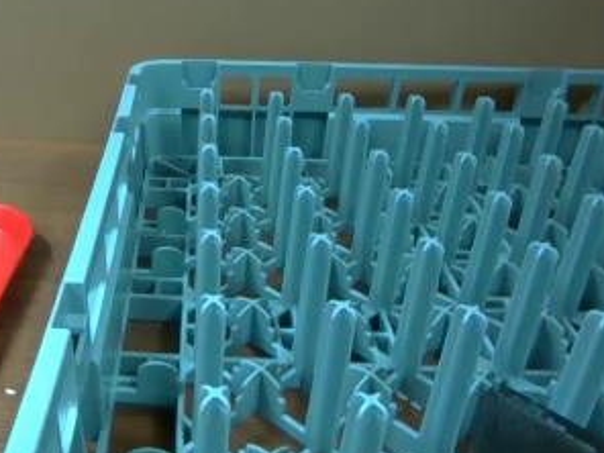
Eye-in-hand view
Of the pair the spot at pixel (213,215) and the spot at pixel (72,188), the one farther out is the spot at pixel (72,188).
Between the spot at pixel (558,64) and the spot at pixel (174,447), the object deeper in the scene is the spot at pixel (558,64).
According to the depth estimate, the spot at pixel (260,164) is 577 mm from the camera.
